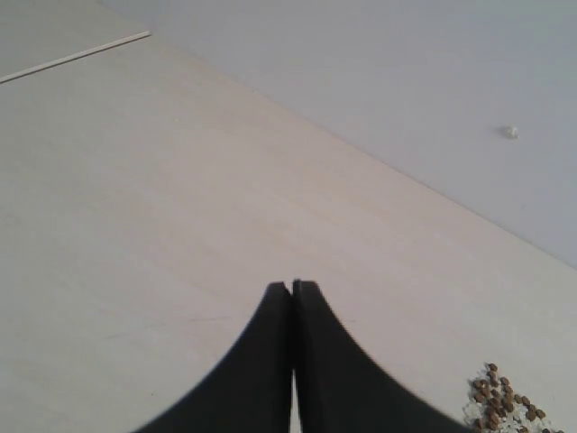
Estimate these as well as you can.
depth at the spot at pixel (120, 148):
43.3 cm.
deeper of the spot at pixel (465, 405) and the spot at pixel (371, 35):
The spot at pixel (371, 35).
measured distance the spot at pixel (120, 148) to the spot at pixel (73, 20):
27.9 cm.
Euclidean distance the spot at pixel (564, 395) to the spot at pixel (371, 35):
43.4 cm.
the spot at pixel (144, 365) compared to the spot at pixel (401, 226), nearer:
The spot at pixel (144, 365).
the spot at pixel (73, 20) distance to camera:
59.8 cm.
